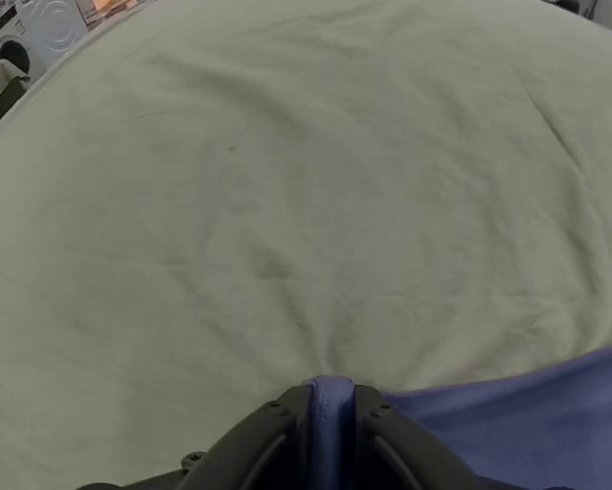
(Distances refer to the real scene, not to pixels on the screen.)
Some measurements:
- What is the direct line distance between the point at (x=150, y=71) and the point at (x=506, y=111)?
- roughly 31.8 centimetres
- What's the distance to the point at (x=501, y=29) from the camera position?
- roughly 25.3 centimetres
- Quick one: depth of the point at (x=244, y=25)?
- roughly 28.1 centimetres
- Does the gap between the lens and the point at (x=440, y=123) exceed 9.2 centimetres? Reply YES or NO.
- YES
